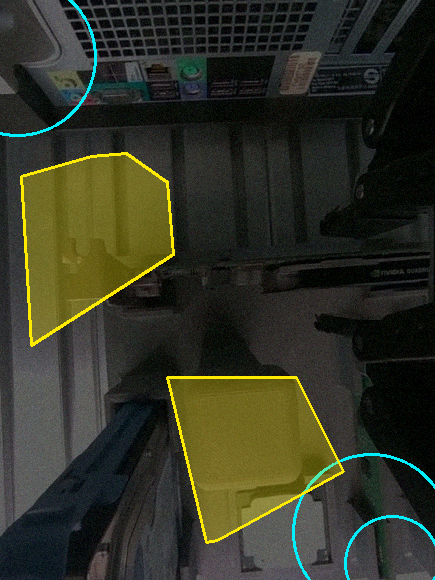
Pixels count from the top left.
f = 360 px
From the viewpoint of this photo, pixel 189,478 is twenty-two centimetres away.
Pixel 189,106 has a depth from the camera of twenty-two centimetres.
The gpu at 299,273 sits sixteen centimetres from the camera.
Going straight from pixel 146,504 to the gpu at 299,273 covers eleven centimetres.
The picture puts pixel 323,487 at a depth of twenty-two centimetres.
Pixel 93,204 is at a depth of twenty-four centimetres.
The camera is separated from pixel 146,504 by thirteen centimetres.
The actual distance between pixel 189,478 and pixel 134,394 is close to eight centimetres.
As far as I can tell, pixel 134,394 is nineteen centimetres from the camera.
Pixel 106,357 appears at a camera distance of twenty-three centimetres.
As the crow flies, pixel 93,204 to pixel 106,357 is ten centimetres.
